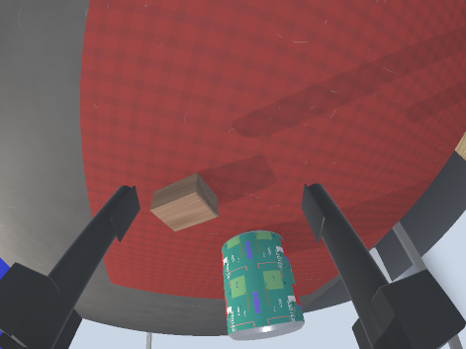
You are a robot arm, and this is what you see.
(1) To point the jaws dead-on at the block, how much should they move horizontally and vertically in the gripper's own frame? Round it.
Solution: 3 centimetres to the left / 2 centimetres down
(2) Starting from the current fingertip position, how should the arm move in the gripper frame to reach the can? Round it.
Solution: 3 centimetres to the right / 10 centimetres down / 1 centimetre forward
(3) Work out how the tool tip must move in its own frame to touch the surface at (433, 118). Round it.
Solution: 22 centimetres to the right / 5 centimetres up / 5 centimetres forward
